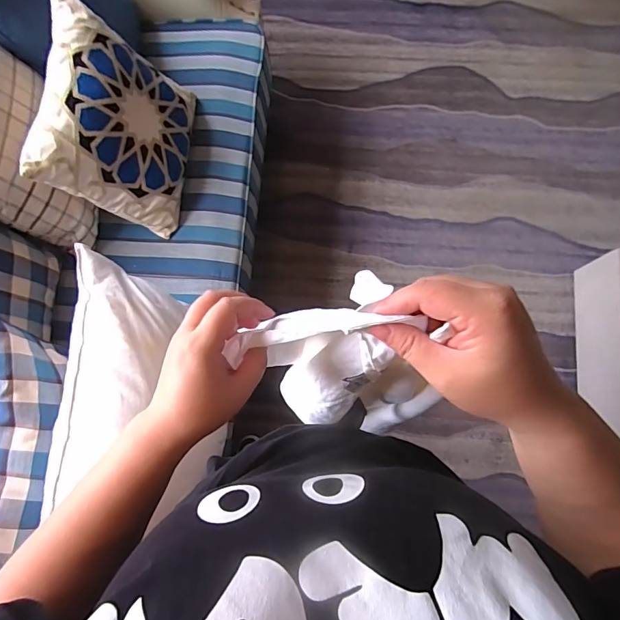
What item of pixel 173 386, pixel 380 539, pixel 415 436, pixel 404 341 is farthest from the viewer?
pixel 415 436

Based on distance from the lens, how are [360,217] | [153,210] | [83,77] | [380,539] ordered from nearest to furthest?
1. [380,539]
2. [83,77]
3. [153,210]
4. [360,217]

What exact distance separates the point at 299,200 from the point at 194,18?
0.587m

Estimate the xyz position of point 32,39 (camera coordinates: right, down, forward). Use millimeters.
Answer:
(-622, -589, 968)

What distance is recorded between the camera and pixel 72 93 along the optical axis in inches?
35.35

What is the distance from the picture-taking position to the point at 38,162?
2.824 ft

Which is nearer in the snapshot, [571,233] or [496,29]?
[571,233]

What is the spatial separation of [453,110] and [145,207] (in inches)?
49.83

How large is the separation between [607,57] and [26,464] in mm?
2307

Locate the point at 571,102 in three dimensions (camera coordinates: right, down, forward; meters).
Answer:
(0.955, -0.747, 1.715)

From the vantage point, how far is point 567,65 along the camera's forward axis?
1754 mm

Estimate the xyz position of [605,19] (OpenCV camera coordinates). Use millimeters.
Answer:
(1117, -1086, 1818)

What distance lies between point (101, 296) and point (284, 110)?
104.5 centimetres

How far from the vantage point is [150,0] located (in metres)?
1.238

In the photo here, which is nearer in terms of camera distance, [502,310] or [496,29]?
[502,310]

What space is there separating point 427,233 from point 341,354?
52.04 inches

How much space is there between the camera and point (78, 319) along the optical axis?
0.770m

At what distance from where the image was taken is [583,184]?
61.74 inches

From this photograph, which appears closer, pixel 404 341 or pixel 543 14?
pixel 404 341

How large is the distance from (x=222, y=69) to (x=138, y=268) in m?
0.621

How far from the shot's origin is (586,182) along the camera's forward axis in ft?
5.131

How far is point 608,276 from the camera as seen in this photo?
1.363 meters

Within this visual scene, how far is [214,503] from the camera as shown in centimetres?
24.0
